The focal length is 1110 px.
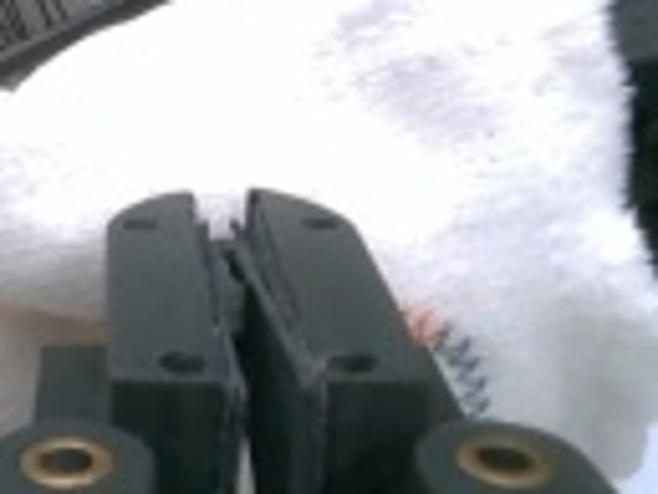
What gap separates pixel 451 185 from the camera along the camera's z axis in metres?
0.15

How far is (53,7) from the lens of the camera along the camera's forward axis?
1.77m

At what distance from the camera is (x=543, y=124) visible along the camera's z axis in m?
0.15

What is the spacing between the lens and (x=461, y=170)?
15.1 centimetres

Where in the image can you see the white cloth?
[43, 180]

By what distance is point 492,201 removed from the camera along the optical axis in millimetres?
151
